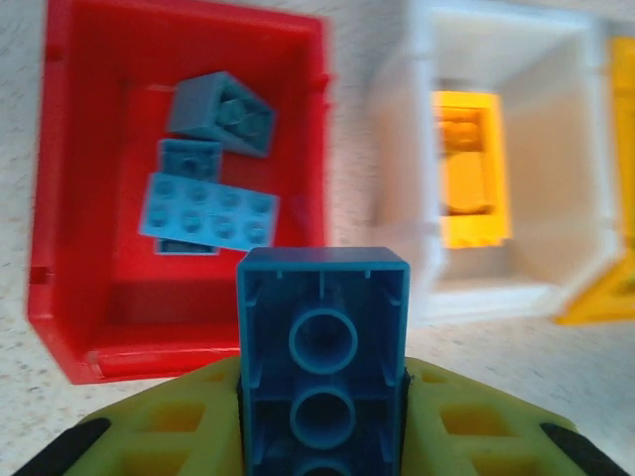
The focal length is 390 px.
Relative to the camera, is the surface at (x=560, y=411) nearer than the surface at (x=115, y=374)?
no
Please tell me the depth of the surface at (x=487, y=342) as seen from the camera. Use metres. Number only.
0.280
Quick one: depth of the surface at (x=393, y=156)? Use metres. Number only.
0.235
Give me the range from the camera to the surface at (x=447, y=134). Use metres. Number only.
0.254
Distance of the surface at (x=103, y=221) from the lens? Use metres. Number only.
0.203
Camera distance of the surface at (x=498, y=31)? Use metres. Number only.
0.218
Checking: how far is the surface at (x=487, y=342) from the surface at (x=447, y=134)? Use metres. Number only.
0.152
